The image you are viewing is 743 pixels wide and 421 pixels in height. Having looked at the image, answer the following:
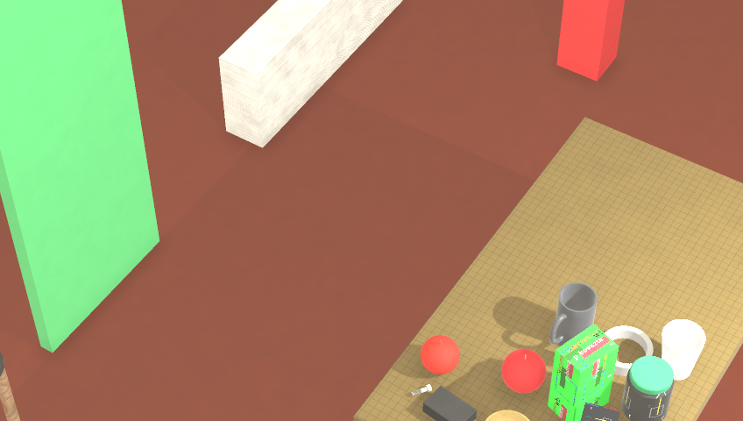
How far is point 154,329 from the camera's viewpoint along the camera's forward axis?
4.060 metres

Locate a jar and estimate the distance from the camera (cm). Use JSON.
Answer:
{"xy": [647, 389], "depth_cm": 268.8}

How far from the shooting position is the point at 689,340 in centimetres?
282.6

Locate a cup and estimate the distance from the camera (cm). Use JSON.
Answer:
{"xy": [682, 346], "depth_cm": 284.4}

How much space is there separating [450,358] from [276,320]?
1.335 meters

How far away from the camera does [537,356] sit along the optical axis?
2.785 meters

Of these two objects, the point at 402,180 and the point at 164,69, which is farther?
the point at 164,69

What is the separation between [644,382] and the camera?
269.6 centimetres

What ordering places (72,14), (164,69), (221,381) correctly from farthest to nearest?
(164,69) > (221,381) > (72,14)

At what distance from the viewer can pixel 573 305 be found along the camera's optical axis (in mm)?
2888

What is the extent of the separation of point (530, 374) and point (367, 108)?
1.954 metres

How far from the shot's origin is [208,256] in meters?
4.225

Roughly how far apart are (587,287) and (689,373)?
0.779ft

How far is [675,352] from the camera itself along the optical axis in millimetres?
2758

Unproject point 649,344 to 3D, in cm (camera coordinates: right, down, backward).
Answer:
(50.6, 24.3, -285.6)

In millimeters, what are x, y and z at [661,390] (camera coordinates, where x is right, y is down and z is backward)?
(496, 308, -2690)

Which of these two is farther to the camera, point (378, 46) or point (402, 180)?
point (378, 46)

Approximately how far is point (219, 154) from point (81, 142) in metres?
0.797

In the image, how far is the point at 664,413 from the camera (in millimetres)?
2753
